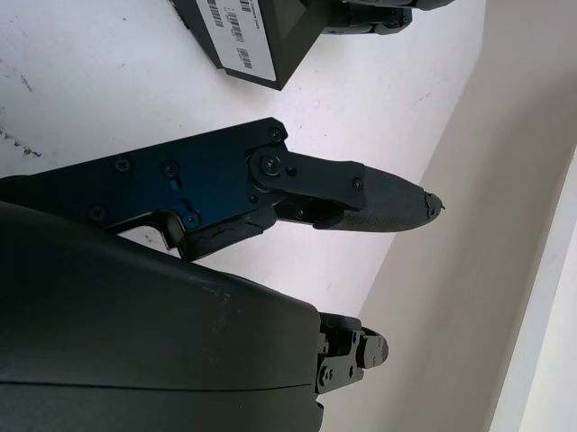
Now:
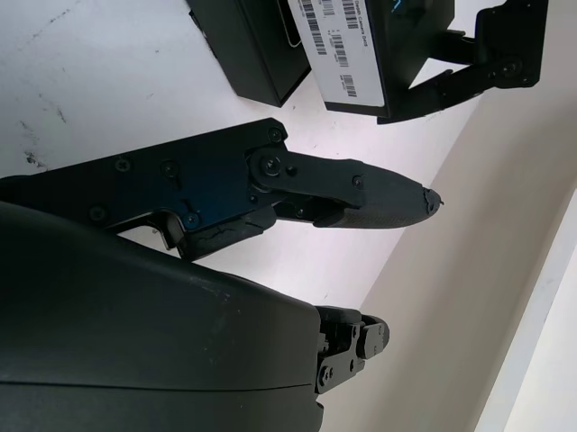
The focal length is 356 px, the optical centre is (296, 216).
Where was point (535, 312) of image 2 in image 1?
[545, 288]
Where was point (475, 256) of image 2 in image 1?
[478, 240]
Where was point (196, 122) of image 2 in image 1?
[173, 96]
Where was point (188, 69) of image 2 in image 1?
[159, 40]
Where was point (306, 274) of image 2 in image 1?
[305, 262]
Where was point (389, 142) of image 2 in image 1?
[378, 125]
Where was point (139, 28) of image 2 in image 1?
out of view
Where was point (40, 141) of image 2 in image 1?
[5, 111]
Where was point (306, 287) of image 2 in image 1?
[308, 276]
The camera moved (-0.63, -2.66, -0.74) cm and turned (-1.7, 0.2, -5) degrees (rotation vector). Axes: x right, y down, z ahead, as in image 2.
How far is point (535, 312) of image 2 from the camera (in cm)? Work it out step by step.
In image 1: (545, 288)
Lens distortion: small
Without the rotation = (545, 288) rotated by (1.7, -0.2, 5) degrees = (535, 298)
Shift in y = 298 - 312 = -14 px
Pixels from centre = 298 - 216 = 82 px
Depth = (focal length * move down - pixels from centre * move ahead) / shift = (356 * (-2.66) - 82 * (-0.74)) / (-14) = (-946.96 - (-60.68)) / (-14) = -886.28 / (-14) = 63.3 cm
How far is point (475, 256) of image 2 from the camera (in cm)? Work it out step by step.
In image 1: (478, 240)
Lens distortion: small
Without the rotation = (478, 240) rotated by (1.7, -0.2, 5) degrees = (474, 245)
Shift in y = 245 - 256 = -11 px
Pixels from centre = 245 - 216 = 29 px
Depth = (focal length * move down - pixels from centre * move ahead) / shift = (356 * (-2.66) - 29 * (-0.74)) / (-11) = (-946.96 - (-21.46)) / (-11) = -925.5 / (-11) = 84.1 cm
